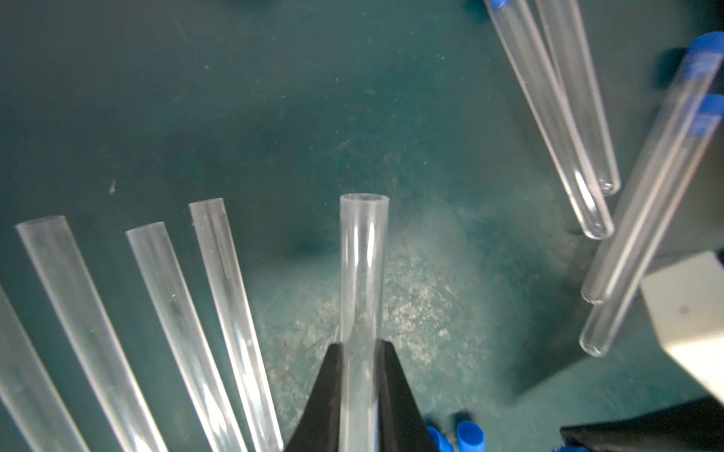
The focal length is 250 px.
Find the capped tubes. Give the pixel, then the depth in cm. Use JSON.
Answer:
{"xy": [650, 173], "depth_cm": 15.4}

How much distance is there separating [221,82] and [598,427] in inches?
10.54

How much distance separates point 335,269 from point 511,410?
14.4cm

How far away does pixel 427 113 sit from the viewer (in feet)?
0.46

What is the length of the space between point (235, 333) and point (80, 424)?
0.09m

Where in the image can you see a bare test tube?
(364, 269)

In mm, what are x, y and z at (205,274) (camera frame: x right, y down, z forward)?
(-82, 27, 135)

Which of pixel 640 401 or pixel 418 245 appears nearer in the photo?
pixel 418 245

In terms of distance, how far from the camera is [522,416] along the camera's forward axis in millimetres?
164

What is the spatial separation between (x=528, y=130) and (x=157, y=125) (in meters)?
0.20

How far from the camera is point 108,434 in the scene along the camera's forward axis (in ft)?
0.45

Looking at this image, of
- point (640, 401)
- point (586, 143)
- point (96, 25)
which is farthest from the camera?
point (640, 401)

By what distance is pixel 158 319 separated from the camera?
134 millimetres

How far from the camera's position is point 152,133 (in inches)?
4.97

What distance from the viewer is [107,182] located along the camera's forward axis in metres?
0.13

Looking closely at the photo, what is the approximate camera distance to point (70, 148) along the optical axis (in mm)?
123

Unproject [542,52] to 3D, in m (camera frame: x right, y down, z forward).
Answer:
(0.103, -0.089, 0.141)

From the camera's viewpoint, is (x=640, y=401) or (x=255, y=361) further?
(x=640, y=401)

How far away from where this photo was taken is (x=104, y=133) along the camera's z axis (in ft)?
0.41
